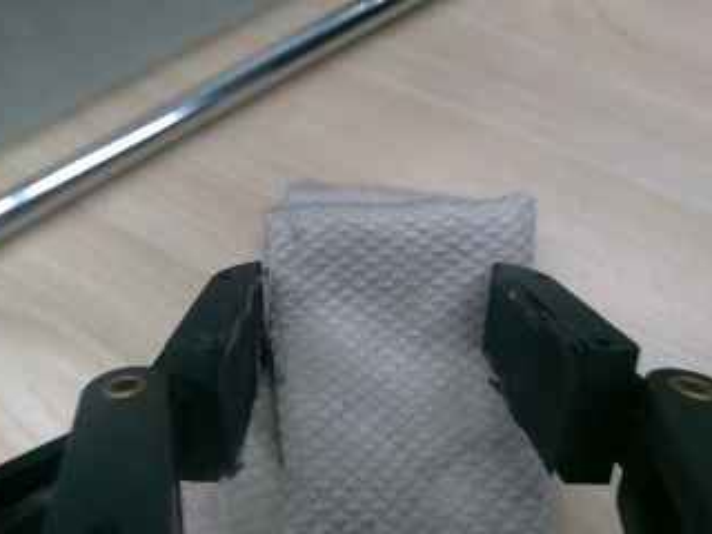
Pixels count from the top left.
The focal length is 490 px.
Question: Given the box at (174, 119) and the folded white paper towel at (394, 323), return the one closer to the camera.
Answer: folded white paper towel

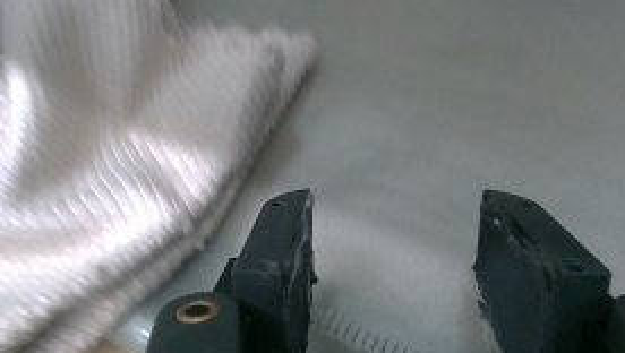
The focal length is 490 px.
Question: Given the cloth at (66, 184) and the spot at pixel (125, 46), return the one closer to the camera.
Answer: cloth at (66, 184)

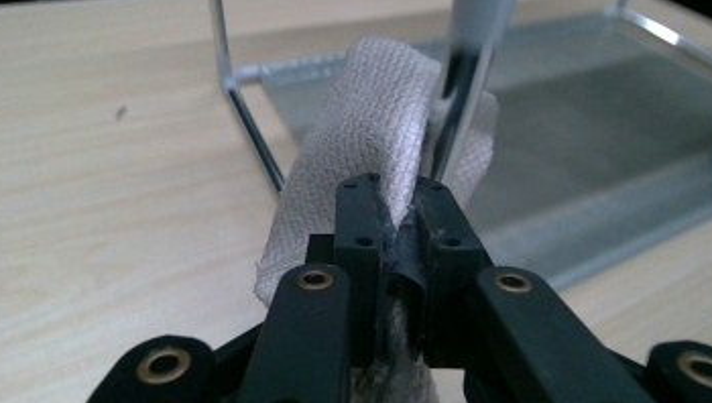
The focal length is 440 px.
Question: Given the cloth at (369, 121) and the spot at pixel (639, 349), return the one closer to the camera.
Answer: cloth at (369, 121)

